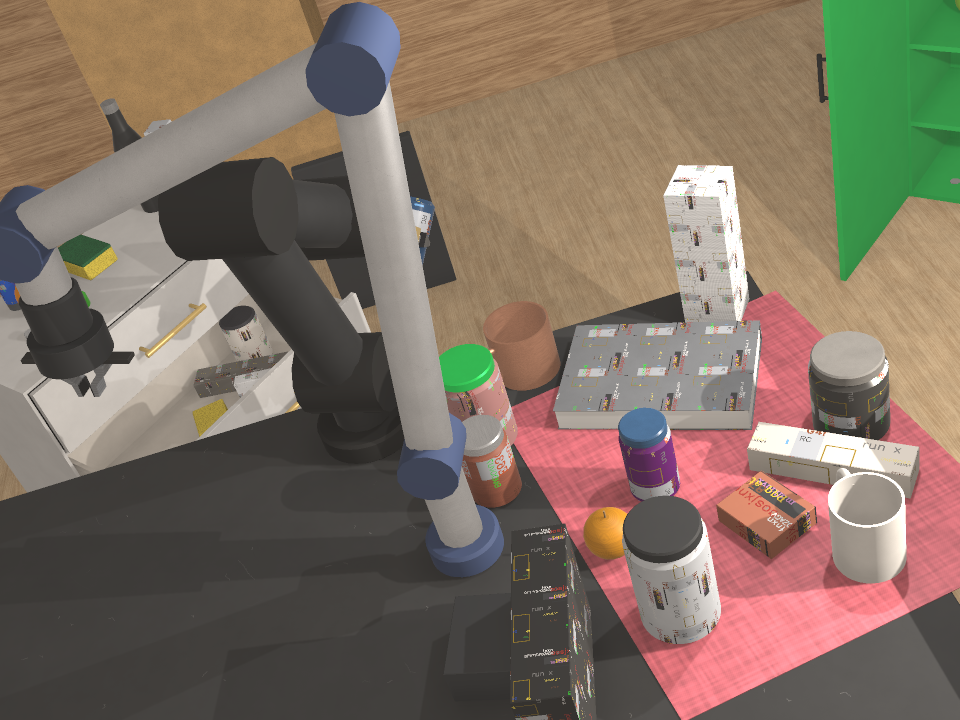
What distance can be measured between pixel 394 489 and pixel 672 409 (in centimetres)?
37.2

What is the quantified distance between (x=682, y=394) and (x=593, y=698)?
0.434 metres

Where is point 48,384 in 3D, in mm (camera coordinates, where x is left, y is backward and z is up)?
(729, -2040, -41)

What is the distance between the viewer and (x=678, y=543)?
1.197 meters

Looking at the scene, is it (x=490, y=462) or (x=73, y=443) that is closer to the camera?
(x=490, y=462)

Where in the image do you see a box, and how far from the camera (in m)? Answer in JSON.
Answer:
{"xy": [829, 455], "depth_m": 1.384}

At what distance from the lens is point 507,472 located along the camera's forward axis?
1.471 meters

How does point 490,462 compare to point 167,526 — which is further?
point 167,526

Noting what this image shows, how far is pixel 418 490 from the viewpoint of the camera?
52.91 inches

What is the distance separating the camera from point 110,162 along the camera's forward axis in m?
1.139

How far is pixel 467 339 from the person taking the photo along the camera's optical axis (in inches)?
120.65

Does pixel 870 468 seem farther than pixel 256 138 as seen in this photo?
Yes

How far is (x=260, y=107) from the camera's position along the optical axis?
3.466 feet

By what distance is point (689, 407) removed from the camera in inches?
59.15

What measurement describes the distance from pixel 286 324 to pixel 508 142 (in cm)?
242.3

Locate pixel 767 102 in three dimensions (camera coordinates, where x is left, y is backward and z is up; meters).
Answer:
(-0.849, -3.569, 0.761)

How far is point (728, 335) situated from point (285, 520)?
0.628 m

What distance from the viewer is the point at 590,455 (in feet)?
5.018
